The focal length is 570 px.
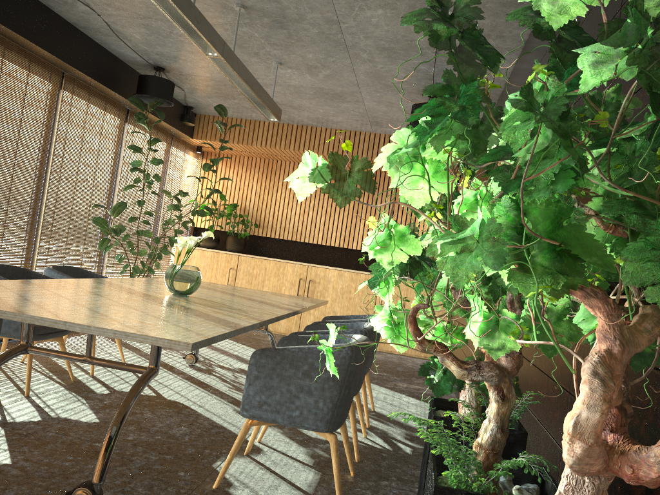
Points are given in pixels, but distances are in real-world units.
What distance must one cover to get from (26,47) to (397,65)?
377 centimetres

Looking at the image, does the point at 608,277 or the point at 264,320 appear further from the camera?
the point at 264,320

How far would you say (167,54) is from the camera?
22.0 feet

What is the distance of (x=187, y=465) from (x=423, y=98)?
5.10 metres

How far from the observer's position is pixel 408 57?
571cm

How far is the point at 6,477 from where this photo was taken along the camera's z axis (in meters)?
3.01

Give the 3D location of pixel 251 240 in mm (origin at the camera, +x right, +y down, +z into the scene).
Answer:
(-1484, -127, 10741)

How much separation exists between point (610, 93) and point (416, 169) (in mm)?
464

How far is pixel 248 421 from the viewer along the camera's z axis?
3336mm

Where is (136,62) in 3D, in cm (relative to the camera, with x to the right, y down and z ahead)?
(-243, -233, 718)

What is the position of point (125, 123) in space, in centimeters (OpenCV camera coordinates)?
(-285, -173, 797)

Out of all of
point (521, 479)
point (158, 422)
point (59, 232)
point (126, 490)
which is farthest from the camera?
point (59, 232)

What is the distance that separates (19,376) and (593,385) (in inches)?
208

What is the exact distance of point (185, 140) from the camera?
9.86 m

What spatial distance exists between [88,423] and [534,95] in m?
4.07

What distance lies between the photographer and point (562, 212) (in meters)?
0.75

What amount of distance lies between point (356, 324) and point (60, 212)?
13.7ft

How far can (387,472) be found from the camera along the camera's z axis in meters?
3.91

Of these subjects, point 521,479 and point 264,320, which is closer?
point 521,479

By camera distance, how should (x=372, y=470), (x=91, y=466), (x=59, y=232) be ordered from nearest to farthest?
(x=91, y=466) < (x=372, y=470) < (x=59, y=232)

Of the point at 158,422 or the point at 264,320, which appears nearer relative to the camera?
the point at 264,320

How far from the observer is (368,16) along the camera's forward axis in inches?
193

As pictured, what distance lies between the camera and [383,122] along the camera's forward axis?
8.37 metres
